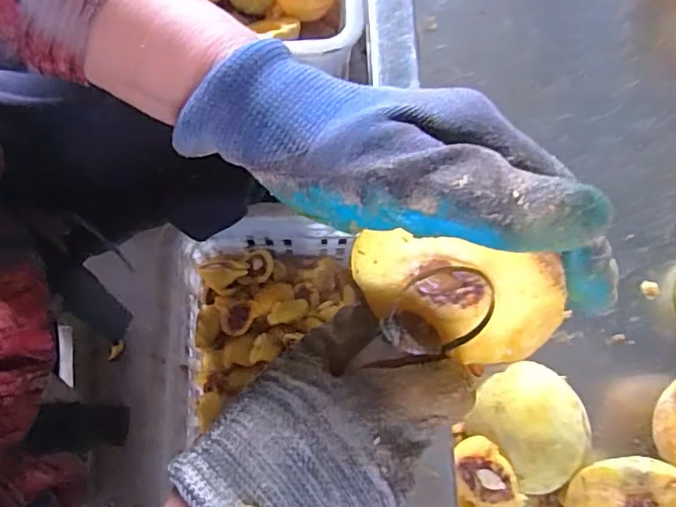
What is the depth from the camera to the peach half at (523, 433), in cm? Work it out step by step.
Edges: (489, 376), (576, 471)
Actual span parallel to the image plane ≈ 6.8 cm
Span in the image = √((576 − 489)² + (471 − 376)²) = 129 px
Focal length ≈ 570 px
Distance = focal length × actual span / span in the image = 570 × 6.8 / 129 = 30.0 cm
